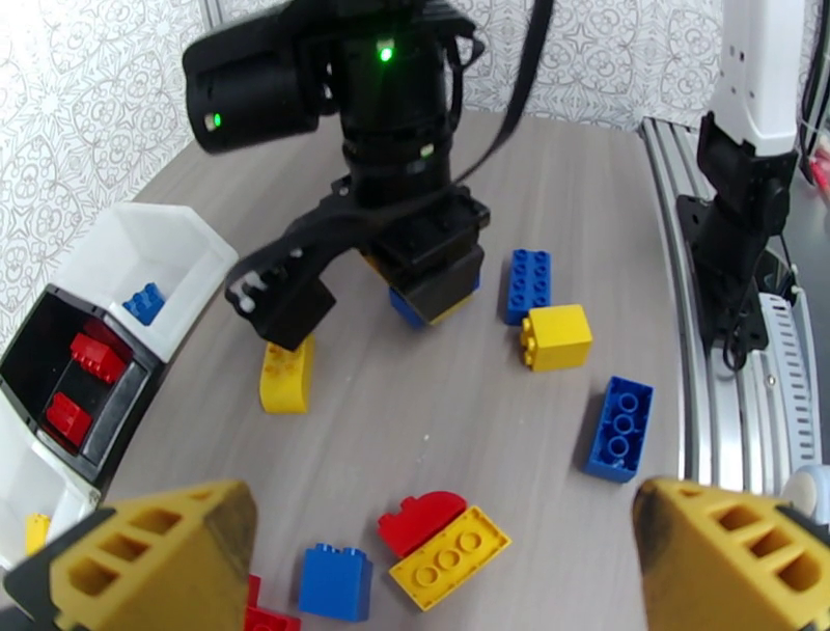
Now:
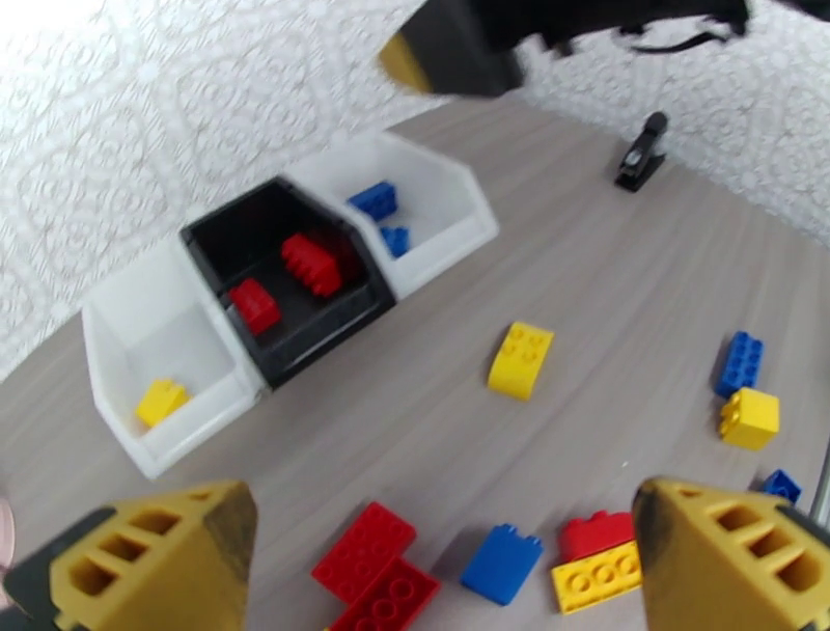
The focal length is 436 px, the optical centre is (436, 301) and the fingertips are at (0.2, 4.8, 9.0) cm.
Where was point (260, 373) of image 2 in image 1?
[84, 479]
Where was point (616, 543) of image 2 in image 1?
[440, 524]
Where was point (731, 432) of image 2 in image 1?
[537, 359]
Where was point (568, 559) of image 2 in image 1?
[399, 557]
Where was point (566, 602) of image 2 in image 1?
[421, 598]
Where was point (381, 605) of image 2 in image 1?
out of view
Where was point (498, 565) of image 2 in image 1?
[327, 585]
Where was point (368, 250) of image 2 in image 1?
[123, 326]
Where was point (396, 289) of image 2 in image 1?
[158, 352]
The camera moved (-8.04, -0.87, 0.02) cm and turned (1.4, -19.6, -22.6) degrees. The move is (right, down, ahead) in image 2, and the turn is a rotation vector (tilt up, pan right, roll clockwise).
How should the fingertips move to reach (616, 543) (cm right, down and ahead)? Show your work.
Match in image 1: (440, 524)
Lens distortion: too large to triangulate
Estimated depth ≈ 19.9 cm
Right of the camera ≈ 10.2 cm
Down from the camera ≈ 13.7 cm
Offset = (right, down, depth) − fingertips = (10.2, 13.7, 19.9) − (0.2, 4.8, 9.0) = (10.0, 8.9, 10.9) cm
Between the fingers? no
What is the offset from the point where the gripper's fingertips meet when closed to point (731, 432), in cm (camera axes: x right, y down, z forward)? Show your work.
Match in image 1: (537, 359)
Lens distortion: too large to triangulate
Estimated depth ≈ 24.7 cm
Right of the camera ≈ 21.6 cm
Down from the camera ≈ 9.5 cm
Offset = (right, down, depth) − fingertips = (21.6, 9.5, 24.7) − (0.2, 4.8, 9.0) = (21.4, 4.7, 15.7) cm
Between the fingers? no
